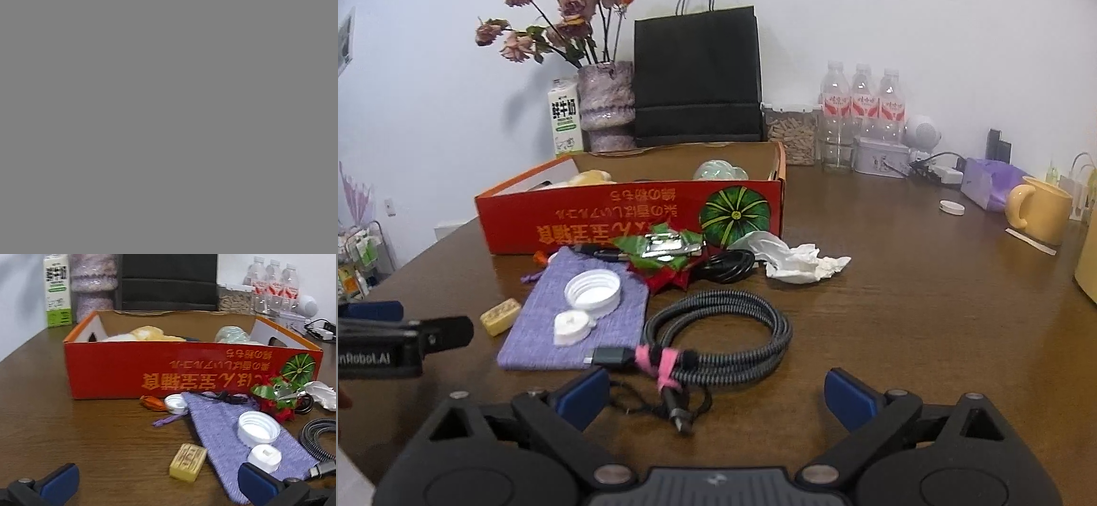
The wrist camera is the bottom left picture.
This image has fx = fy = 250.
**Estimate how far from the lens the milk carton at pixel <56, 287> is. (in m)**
0.613 m

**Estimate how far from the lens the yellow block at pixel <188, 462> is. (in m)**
0.192 m

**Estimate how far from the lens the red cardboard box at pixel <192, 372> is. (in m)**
0.283 m

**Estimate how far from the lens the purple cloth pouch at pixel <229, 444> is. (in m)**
0.217 m

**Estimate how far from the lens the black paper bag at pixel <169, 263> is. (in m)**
0.593 m

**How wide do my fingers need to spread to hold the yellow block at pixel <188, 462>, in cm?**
2.4 cm

